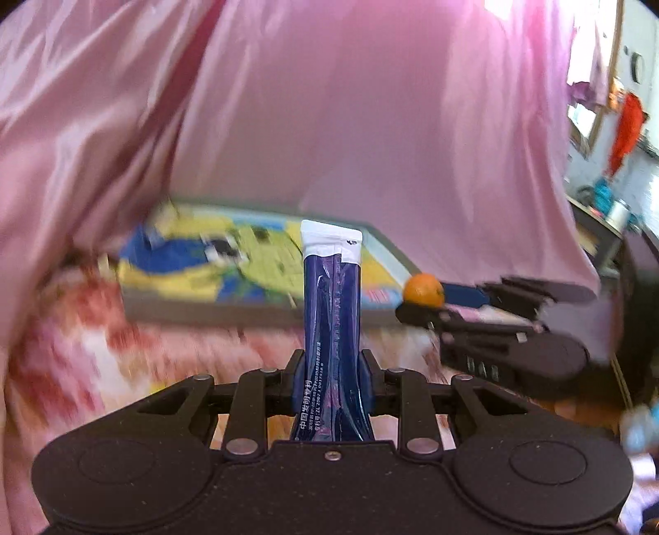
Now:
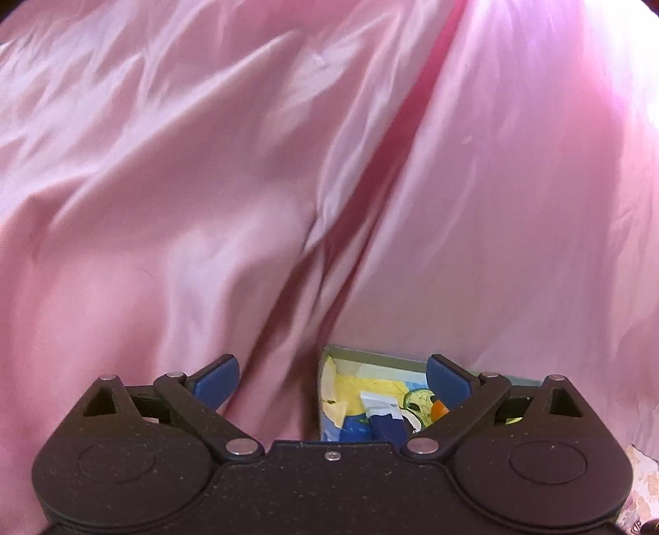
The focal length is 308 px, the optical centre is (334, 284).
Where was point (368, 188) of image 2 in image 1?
[179, 83]
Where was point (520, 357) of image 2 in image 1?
[345, 203]
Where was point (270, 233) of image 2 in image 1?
[114, 119]
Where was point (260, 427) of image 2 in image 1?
[106, 227]
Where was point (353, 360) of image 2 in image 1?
[189, 204]
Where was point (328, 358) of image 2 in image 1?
[169, 202]
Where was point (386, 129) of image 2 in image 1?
[185, 45]
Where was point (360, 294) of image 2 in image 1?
[182, 153]
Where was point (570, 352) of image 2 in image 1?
[406, 204]
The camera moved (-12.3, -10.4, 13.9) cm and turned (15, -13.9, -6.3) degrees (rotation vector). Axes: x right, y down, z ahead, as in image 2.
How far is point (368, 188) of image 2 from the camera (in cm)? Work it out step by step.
Match in image 1: (179, 83)
Lens distortion: too large to triangulate
Depth by eye ≈ 25.9 cm
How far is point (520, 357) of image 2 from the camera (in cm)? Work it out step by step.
Match in image 1: (345, 203)
Lens distortion: too large to triangulate
Depth by eye ≈ 39.8 cm
